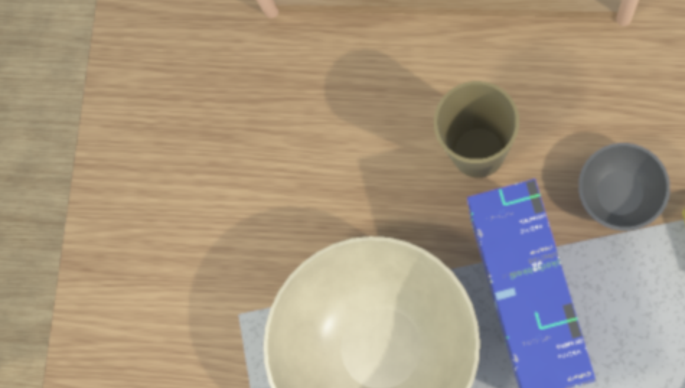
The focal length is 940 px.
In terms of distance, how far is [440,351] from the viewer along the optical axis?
33.89 inches

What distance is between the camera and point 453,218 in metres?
0.898

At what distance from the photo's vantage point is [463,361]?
2.718 ft

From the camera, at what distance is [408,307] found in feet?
2.886

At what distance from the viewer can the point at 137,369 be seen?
917mm

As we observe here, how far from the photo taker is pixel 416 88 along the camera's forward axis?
931 mm

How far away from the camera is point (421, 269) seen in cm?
85.0

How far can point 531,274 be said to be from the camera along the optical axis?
77.4 cm

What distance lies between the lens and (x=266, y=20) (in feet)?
3.188
